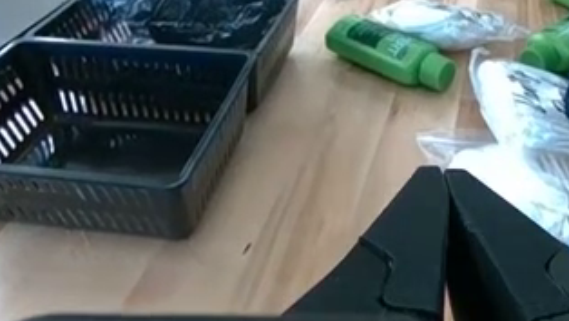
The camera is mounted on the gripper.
(1) Depth check: which is nearer the camera, point x=44, y=100 or point x=537, y=204?
Solution: point x=537, y=204
(2) Depth check: which is nearer the camera, point x=334, y=38 or point x=504, y=251?
Solution: point x=504, y=251
(3) Depth check: which is nearer the camera, point x=49, y=211 or point x=437, y=109?
Solution: point x=49, y=211
